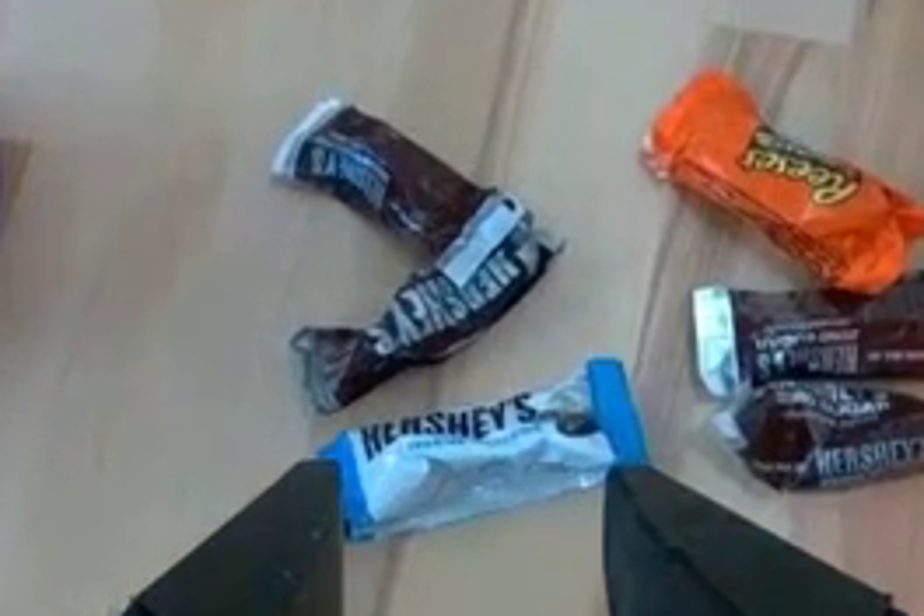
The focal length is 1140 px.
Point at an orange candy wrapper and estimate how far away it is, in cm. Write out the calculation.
Position in the image: (820, 204)
Edges: (666, 105), (900, 265)
Span in the image = sqrt((900 - 666)^2 + (265 - 105)^2) = 283 px
Physical span: about 7.9 cm
Distance from the camera = focal length * physical span / span in the image = 1140 * 7.9 / 283 = 31.8 cm
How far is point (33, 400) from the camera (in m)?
0.342
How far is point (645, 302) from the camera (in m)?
0.328
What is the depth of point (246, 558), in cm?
8.3
